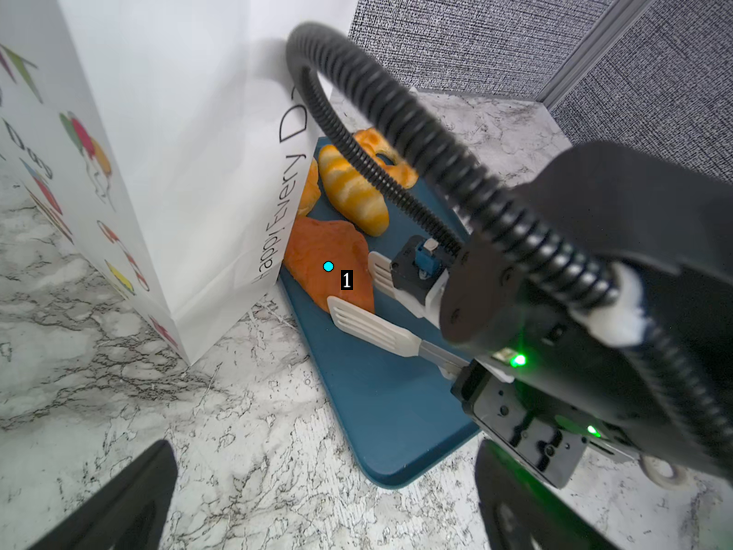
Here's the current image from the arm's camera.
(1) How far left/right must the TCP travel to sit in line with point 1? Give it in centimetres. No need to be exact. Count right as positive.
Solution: 1
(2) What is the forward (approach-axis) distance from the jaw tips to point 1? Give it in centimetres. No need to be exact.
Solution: 21
